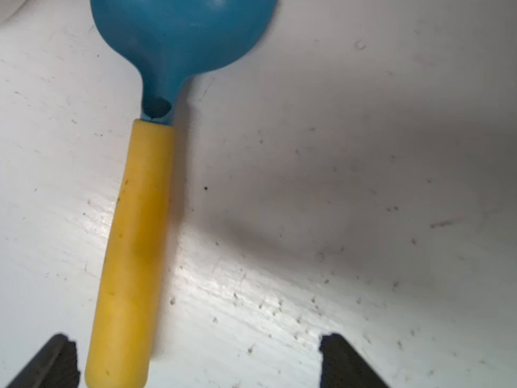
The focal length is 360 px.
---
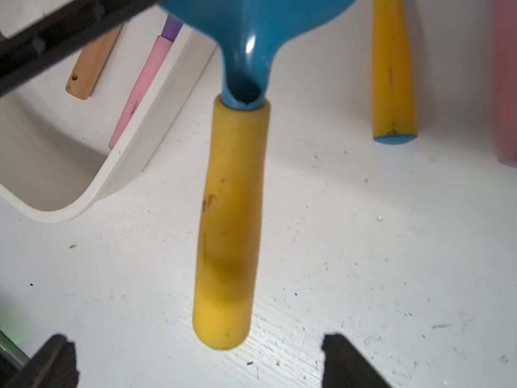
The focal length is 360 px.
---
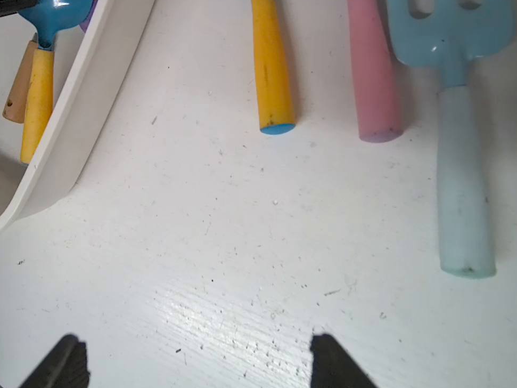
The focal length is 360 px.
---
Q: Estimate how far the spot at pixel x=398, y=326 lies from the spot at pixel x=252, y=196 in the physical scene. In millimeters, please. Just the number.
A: 120
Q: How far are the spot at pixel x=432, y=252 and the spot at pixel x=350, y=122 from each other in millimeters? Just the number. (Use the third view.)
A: 91
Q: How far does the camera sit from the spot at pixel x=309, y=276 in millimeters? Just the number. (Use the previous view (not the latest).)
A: 275
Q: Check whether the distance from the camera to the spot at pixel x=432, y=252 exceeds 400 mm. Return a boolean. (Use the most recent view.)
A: false
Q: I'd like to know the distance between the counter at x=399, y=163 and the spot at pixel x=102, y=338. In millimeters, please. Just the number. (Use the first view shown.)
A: 127
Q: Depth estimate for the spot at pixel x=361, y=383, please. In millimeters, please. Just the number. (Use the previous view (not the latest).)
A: 85
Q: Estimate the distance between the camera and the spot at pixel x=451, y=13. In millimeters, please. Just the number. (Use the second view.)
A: 252
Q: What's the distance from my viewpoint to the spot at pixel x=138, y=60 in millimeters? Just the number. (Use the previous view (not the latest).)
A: 306
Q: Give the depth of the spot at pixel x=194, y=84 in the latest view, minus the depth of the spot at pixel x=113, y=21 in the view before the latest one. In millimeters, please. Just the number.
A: 222
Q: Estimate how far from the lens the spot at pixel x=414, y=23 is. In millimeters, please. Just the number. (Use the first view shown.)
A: 134
